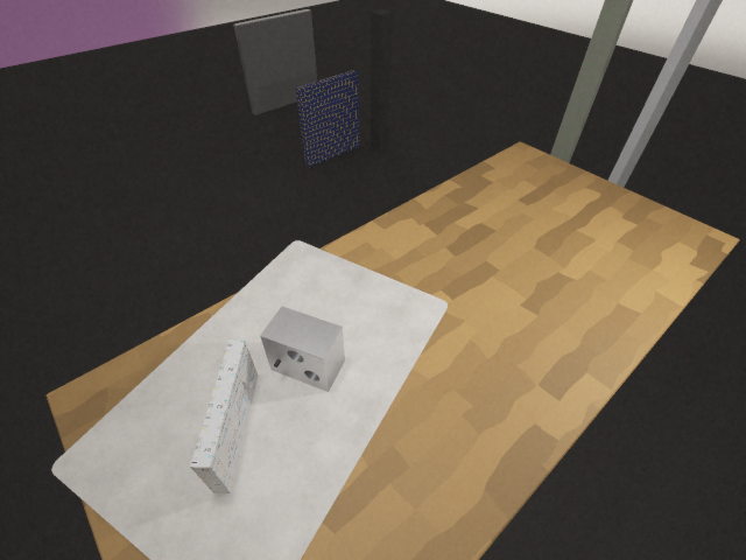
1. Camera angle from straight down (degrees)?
44
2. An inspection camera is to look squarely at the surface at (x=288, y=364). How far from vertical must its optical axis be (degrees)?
89
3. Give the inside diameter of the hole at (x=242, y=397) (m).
0.04
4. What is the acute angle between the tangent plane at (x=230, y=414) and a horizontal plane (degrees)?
88
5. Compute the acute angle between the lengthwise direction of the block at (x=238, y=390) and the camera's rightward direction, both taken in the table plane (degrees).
89
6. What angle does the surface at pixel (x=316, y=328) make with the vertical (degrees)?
90
